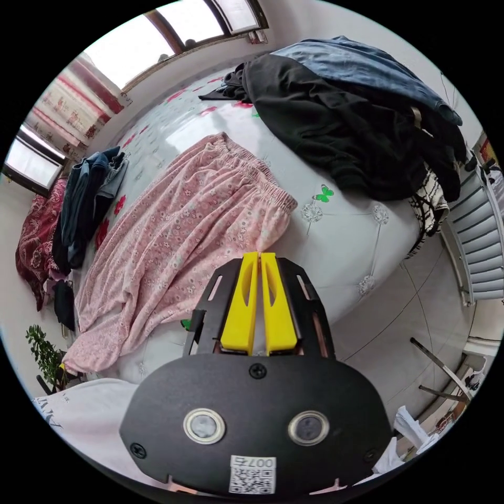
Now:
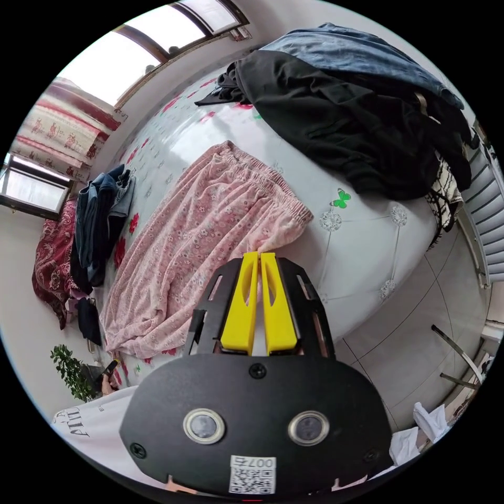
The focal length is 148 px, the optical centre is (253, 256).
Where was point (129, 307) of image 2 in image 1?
[104, 289]
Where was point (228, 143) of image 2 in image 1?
[223, 134]
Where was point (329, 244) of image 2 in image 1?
[309, 234]
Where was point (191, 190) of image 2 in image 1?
[180, 174]
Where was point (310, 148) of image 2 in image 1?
[299, 145]
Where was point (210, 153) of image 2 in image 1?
[204, 142]
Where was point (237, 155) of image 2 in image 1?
[229, 146]
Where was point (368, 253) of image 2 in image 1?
[347, 246]
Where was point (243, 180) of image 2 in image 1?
[231, 167]
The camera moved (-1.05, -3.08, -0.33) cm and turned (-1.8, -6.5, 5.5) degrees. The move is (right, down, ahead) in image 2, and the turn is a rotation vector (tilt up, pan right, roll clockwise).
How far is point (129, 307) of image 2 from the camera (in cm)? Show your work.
Same point in image 1: (104, 289)
Lens distortion: too large to triangulate
Depth by eye ≈ 36.5 cm
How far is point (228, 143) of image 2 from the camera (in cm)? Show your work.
Same point in image 1: (223, 134)
Lens distortion: too large to triangulate
Depth by eye ≈ 28.8 cm
